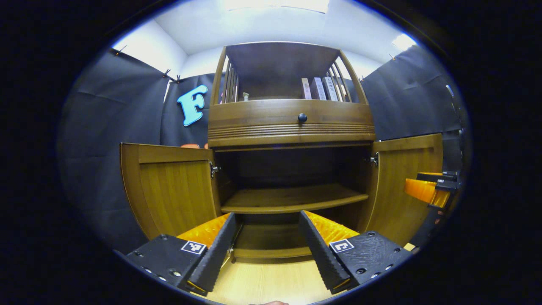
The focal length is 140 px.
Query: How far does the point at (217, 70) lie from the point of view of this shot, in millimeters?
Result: around 433 millimeters
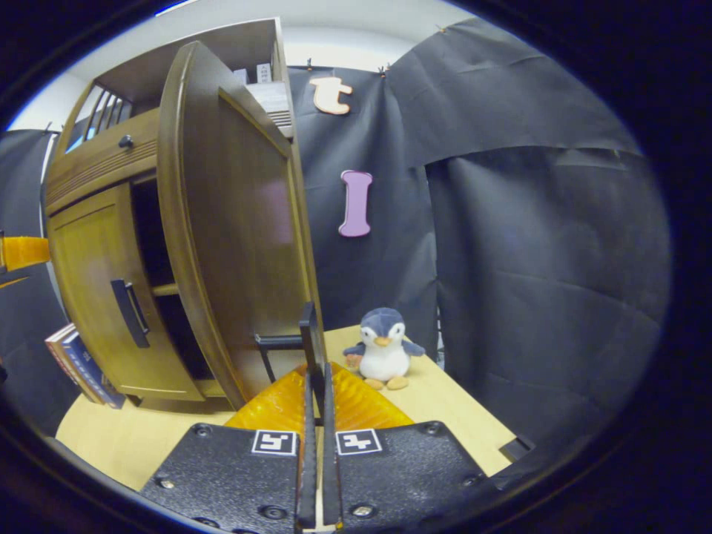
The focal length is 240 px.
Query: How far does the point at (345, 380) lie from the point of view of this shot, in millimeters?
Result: around 116 millimeters
